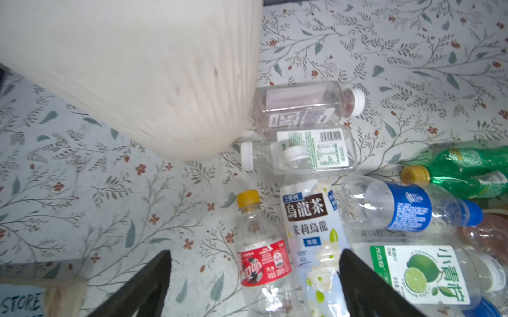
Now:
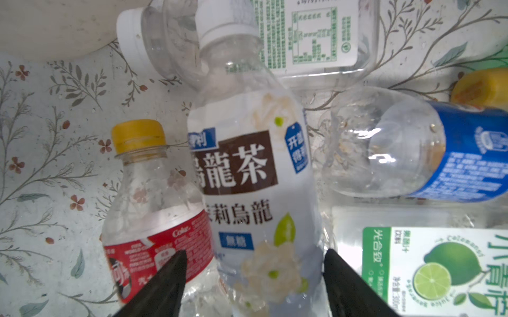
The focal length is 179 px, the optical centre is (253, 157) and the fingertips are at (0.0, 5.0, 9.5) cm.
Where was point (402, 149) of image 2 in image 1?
[377, 203]
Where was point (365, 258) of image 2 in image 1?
[374, 264]
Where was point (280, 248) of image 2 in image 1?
[333, 244]
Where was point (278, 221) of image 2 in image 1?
[330, 231]
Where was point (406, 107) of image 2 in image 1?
[374, 184]
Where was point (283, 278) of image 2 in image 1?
[335, 259]
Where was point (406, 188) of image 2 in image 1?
[385, 223]
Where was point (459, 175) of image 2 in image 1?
[405, 213]
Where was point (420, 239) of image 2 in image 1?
[401, 253]
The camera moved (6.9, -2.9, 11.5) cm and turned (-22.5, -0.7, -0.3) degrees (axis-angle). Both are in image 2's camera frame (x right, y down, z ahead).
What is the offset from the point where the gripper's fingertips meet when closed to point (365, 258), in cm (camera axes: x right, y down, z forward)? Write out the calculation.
Match in image 1: (374, 264)
Lens distortion: small
With the camera's turn undone = (374, 264) rotated by (22.5, 0.7, 0.3) degrees = (360, 184)
Disparity in y = 184 − 258 = -74 px
Pixels from centre = 184 − 157 = 27 px
Depth = (focal length × move down − pixels from centre × move ahead) / disparity = (179 × (-2.9) − 27 × 11.5) / (-74) = (-519.1 − 310.5) / (-74) = -829.6 / (-74) = 11.2 cm
Right of the camera ≈ 7.0 cm
Down from the camera ≈ 5.9 cm
From the fingertips = (right, down, depth) − fingertips = (7.0, 5.9, 11.2) − (0.0, 5.0, 9.5) = (7.0, 0.9, 1.7) cm
Between the fingers? no
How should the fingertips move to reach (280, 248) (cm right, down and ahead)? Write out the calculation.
Match in image 1: (333, 244)
Lens distortion: small
With the camera's turn undone = (333, 244) rotated by (22.5, 0.7, 0.3) degrees = (327, 168)
Disparity in y = 168 − 248 = -80 px
Pixels from centre = 168 − 157 = 11 px
Depth = (focal length × move down − pixels from centre × move ahead) / disparity = (179 × (-2.9) − 11 × 11.5) / (-80) = (-519.1 − 126.5) / (-80) = -645.6 / (-80) = 8.1 cm
Right of the camera ≈ 1.2 cm
Down from the camera ≈ 3.8 cm
From the fingertips = (right, down, depth) − fingertips = (1.2, 3.8, 8.1) − (0.0, 5.0, 9.5) = (1.2, -1.2, -1.4) cm
Between the fingers? maybe
